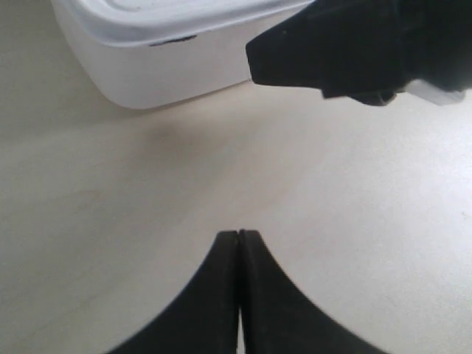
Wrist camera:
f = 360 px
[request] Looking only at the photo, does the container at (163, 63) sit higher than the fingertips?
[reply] Yes.
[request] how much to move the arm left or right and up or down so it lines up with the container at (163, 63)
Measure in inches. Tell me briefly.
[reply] 1.4 in left and 2.2 in up.
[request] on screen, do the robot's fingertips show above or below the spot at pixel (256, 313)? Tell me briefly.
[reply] The robot's fingertips appear above the spot at pixel (256, 313) in the 2D image.
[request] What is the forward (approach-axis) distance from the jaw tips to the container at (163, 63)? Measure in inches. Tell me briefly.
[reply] I'd say 2.9 in.
